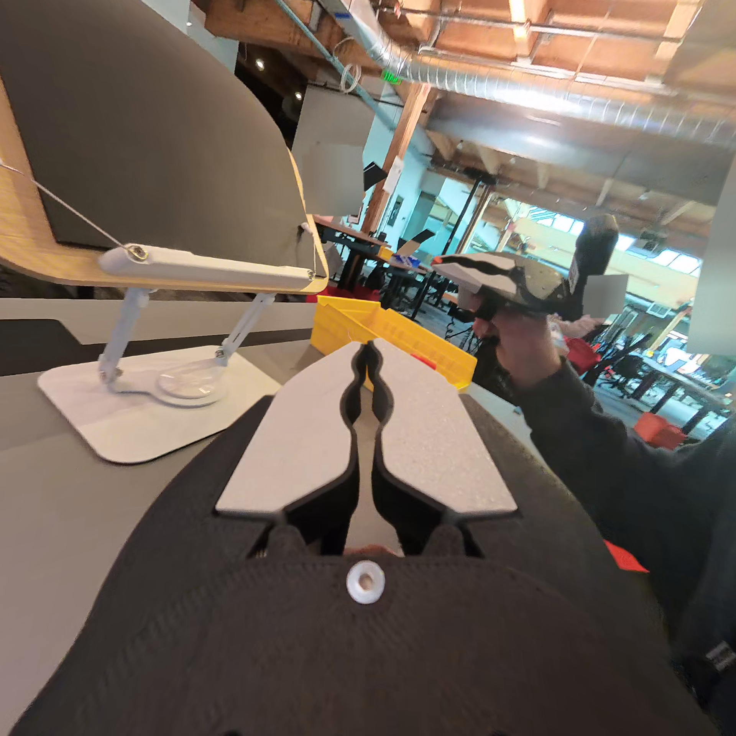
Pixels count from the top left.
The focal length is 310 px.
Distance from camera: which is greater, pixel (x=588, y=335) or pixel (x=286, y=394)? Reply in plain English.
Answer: Farther: pixel (x=588, y=335)
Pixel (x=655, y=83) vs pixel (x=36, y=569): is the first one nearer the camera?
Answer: no
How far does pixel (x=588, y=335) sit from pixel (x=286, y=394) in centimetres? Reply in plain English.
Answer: Roughly 315.0 centimeters in a straight line.
